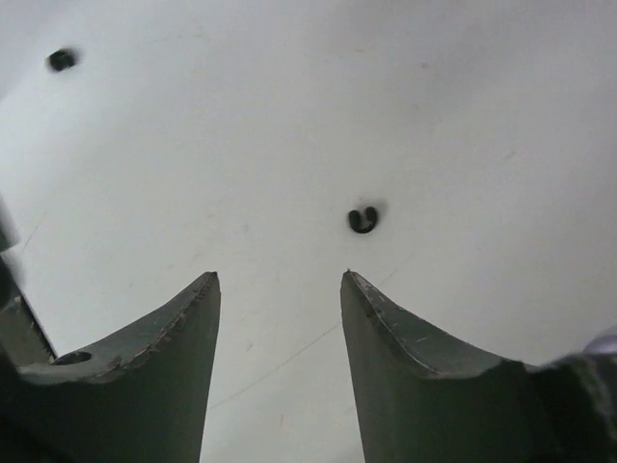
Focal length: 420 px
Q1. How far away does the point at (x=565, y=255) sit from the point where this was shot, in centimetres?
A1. 34.7 cm

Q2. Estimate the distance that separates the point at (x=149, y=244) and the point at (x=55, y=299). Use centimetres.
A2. 12.1 cm

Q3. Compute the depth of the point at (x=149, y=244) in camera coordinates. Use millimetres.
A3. 397 mm

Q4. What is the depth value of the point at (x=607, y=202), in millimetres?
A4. 344 mm

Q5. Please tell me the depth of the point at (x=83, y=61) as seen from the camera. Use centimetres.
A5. 41.2 cm

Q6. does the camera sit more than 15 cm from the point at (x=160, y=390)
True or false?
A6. false

